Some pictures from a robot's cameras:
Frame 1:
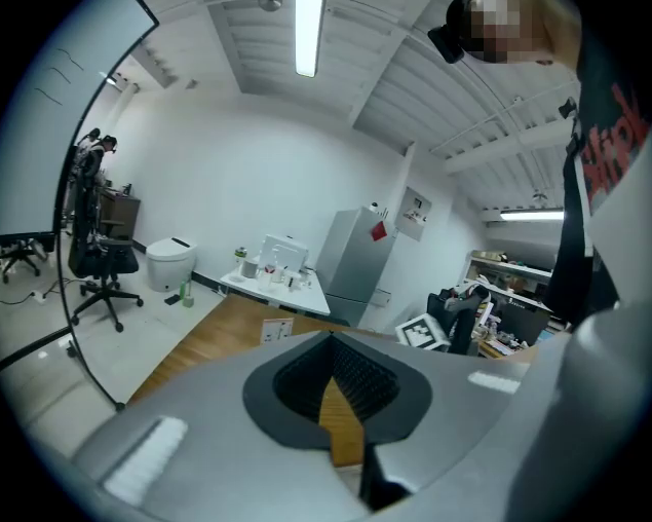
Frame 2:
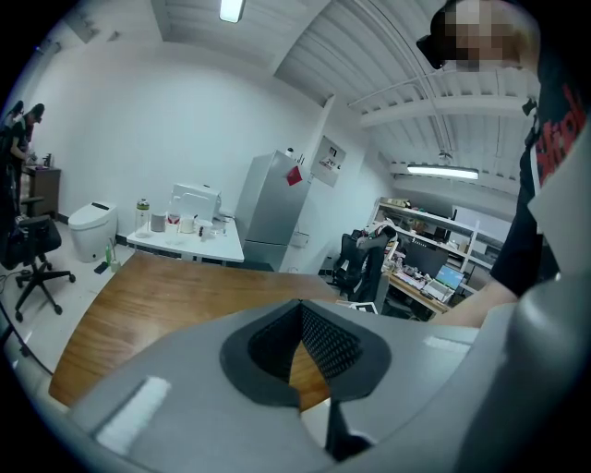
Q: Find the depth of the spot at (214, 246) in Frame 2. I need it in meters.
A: 0.72 metres.
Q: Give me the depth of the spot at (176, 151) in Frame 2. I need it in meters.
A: 1.13 metres from the camera.
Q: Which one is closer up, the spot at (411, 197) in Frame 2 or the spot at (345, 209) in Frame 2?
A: Should be the spot at (345, 209) in Frame 2.
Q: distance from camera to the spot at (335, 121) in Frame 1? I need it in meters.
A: About 1.68 metres from the camera.
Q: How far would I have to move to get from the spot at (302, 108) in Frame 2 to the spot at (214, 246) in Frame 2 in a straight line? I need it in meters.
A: It's about 2.10 metres.
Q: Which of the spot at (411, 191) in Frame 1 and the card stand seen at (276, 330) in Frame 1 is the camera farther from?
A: The spot at (411, 191) in Frame 1 lies farther out.
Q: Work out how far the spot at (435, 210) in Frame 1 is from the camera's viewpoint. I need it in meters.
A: Looks like 1.93 metres.
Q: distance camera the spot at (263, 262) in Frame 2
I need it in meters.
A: The depth is 1.43 metres.
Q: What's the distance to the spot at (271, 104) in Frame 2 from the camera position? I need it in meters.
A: About 1.40 metres from the camera.
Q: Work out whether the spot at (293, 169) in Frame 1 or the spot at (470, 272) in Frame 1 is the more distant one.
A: Looks like the spot at (470, 272) in Frame 1.
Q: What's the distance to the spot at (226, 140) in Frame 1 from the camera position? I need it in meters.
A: Somewhere near 1.51 metres.
